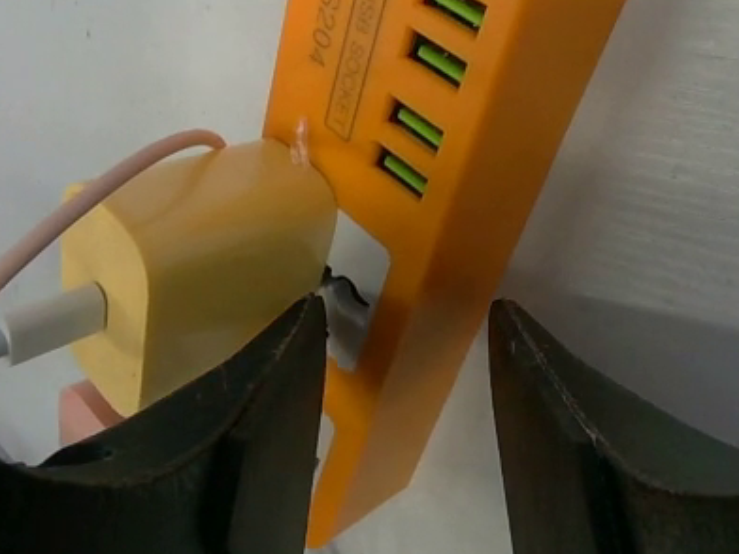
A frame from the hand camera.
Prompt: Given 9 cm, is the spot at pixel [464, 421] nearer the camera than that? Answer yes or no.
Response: No.

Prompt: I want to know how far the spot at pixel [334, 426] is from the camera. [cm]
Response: The depth is 16.6 cm.

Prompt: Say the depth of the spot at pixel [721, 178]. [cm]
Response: Approximately 11.9 cm.

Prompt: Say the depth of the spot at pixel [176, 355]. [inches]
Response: The spot at pixel [176, 355] sits about 5.3 in away.

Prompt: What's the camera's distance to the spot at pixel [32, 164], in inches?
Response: Roughly 12.9 in.

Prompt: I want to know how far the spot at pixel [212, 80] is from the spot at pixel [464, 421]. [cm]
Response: It's about 11.9 cm.

